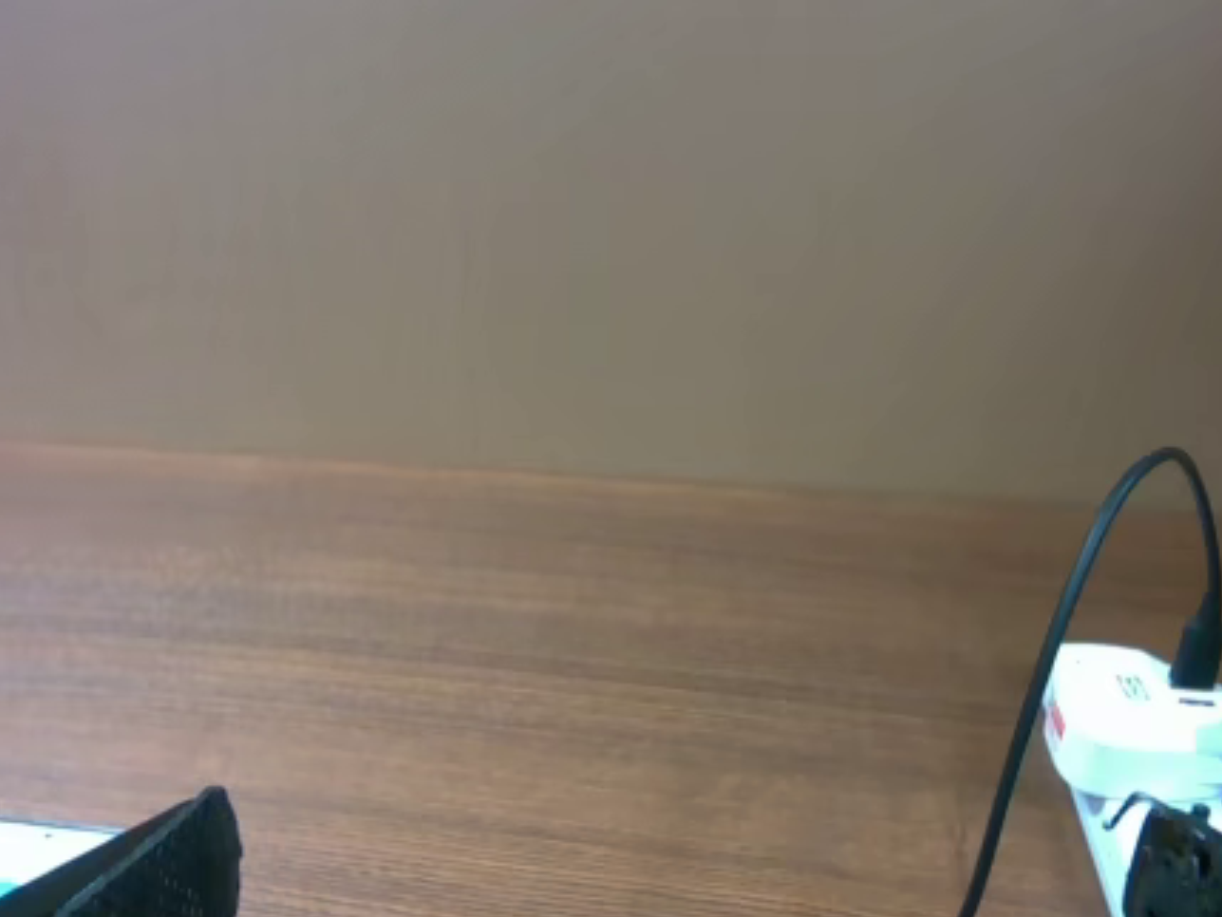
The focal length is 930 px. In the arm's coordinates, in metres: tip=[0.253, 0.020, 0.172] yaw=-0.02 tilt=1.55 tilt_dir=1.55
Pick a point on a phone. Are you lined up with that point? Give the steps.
Phone: at (1, 852)
Where the gripper would land if lowered vertically: below the image
Offset right in the image ≈ -0.239 m
Offset up in the image ≈ 0.168 m
Image right, in the arm's axes = (cos(yaw), sin(yaw)) = (cos(-0.02), sin(-0.02)) = (1.000, -0.020)
Image up, in the arm's axes = (-sin(yaw), cos(yaw)) = (0.020, 1.000)
Move = offset right × image right + offset up × image up = -0.239 × (1.000, -0.020) + 0.168 × (0.020, 1.000) = (-0.236, 0.173) m
Target = tip + move = (0.253, 0.020) + (-0.236, 0.173) = (0.017, 0.193) m
Distance to move = √((-0.236)² + 0.173²) = 0.293 m
Lined up (within 0.02 m)? 0.293 ≥ 0.02, so no
